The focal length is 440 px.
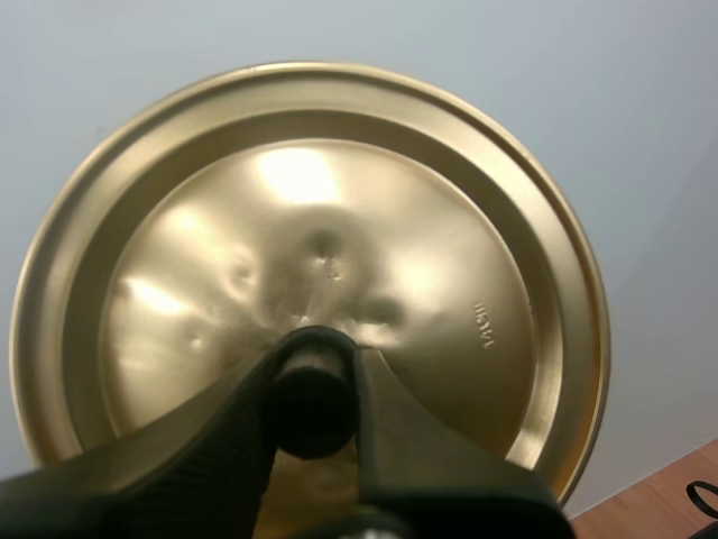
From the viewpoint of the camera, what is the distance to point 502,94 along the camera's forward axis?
0.389 metres

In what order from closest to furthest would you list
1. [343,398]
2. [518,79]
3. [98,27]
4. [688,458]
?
[343,398]
[98,27]
[518,79]
[688,458]

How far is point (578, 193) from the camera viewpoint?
1.423ft

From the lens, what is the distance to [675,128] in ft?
1.420

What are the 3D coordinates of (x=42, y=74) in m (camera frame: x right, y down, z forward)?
(-0.251, -0.149, 0.333)

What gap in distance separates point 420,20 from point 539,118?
139mm

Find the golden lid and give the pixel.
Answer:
[448,258]

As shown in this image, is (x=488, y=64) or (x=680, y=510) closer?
(x=488, y=64)

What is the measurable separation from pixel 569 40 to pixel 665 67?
10.6 cm

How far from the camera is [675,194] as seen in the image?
1.500 ft

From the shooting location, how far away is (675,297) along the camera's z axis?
50.3cm

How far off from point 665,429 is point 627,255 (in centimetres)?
27.9

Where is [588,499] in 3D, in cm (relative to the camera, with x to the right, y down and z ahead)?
(30.6, 31.9, 59.6)

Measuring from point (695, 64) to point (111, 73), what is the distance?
523 millimetres

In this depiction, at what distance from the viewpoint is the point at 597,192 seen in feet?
1.437

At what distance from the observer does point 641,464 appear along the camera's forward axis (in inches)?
23.34

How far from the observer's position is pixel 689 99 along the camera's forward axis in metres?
0.425
